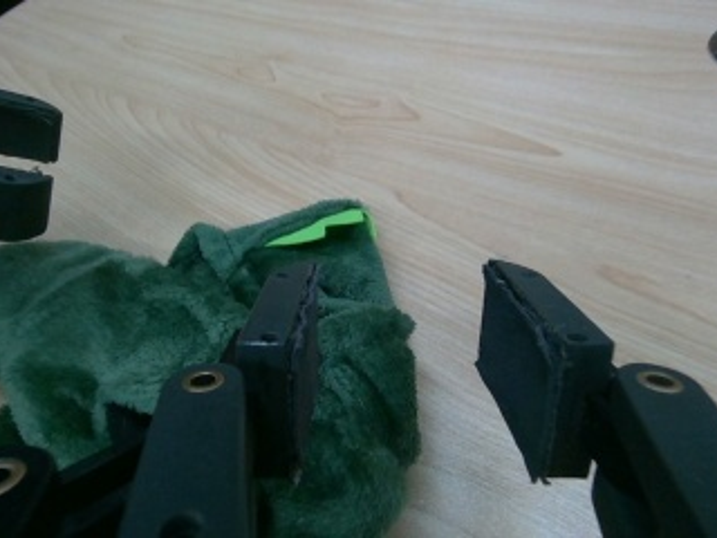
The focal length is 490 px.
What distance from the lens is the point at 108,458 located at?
0.210ft

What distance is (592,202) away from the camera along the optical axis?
0.198 m

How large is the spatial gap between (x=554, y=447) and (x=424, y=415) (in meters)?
0.091

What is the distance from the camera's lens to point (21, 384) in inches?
5.82

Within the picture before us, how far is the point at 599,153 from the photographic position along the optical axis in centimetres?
21.1

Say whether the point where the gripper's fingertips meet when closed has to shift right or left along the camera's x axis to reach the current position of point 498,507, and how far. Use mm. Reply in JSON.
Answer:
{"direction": "right", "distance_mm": 32}

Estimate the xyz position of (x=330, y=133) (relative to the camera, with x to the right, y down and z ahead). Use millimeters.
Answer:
(-14, -71, 254)

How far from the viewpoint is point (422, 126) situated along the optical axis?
0.243 m

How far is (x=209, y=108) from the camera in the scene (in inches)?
11.31

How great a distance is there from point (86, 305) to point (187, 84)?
0.196m

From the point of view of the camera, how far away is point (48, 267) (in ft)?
0.583

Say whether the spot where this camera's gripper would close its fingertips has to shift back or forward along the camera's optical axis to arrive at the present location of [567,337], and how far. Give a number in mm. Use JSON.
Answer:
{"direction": "back", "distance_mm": 41}

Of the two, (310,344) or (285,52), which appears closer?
(310,344)

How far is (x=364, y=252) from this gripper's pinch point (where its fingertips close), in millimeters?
74

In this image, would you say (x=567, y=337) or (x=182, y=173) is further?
(x=182, y=173)

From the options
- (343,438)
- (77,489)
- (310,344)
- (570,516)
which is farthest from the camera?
(570,516)

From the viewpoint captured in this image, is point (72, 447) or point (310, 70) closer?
point (72, 447)

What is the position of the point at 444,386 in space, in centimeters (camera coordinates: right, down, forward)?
(3.0, 4.0, 16.7)

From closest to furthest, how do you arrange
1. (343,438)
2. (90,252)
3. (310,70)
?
1. (343,438)
2. (90,252)
3. (310,70)

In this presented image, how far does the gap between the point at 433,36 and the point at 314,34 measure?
0.256 ft

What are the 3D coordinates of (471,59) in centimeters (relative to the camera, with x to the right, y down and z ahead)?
(6.2, -11.5, 26.7)

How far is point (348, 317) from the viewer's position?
139mm

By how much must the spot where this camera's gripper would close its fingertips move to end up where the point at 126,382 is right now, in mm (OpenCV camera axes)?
(-75, 26, 26)

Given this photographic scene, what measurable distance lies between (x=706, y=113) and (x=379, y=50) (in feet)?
0.562

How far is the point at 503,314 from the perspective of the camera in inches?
3.55

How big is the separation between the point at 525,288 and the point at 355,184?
5.96 inches
